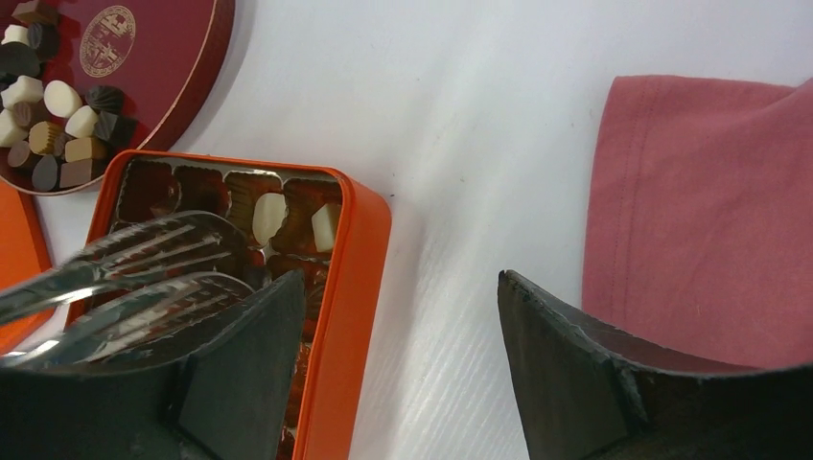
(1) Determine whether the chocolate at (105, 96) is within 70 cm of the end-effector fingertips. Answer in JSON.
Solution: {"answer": true}
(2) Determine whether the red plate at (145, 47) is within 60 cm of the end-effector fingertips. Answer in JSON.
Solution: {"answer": true}
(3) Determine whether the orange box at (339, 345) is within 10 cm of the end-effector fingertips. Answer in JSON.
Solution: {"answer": true}
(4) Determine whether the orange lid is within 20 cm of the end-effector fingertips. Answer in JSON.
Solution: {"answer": false}
